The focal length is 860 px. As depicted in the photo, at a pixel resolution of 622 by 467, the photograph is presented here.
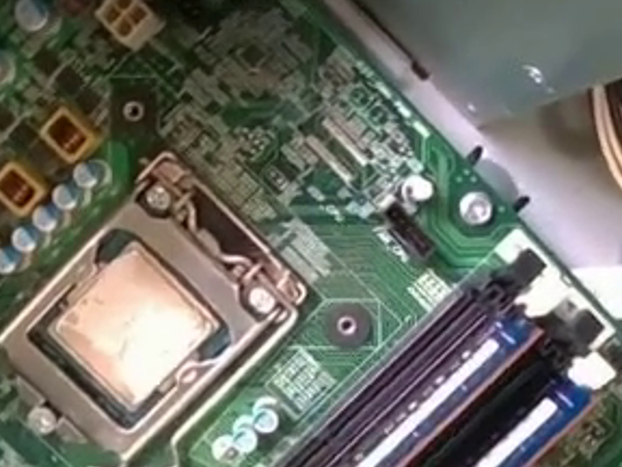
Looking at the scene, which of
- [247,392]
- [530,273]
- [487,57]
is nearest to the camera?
[487,57]

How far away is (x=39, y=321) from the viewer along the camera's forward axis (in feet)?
0.699

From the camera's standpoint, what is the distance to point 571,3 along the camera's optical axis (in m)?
0.111

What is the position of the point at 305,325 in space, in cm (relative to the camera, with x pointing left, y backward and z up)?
(0.1, -21.6, -2.3)

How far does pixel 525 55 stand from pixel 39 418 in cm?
14.9

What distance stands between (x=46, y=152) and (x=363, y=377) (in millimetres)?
97

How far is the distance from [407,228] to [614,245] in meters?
0.059

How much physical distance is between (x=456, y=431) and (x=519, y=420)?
0.048 feet

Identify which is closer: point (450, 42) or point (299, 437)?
point (450, 42)

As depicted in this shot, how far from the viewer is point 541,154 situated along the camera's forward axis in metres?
0.223

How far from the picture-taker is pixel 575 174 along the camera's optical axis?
223mm

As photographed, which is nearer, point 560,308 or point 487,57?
point 487,57

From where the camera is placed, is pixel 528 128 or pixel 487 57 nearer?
pixel 487 57

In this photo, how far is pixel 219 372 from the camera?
0.213 m

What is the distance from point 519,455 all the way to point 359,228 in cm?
6.7

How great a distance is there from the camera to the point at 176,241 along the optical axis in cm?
21.0

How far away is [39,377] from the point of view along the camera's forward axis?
21.3 centimetres

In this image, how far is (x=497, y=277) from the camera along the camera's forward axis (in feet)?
0.659

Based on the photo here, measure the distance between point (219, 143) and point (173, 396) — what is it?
0.210 feet

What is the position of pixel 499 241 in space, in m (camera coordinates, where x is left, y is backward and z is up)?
(-0.048, -0.215, -0.002)

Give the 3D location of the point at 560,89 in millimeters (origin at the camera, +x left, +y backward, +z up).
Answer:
(-41, -142, 23)

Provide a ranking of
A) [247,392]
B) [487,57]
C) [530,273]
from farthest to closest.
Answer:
[247,392] → [530,273] → [487,57]

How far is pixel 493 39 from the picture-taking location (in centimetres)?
15.1
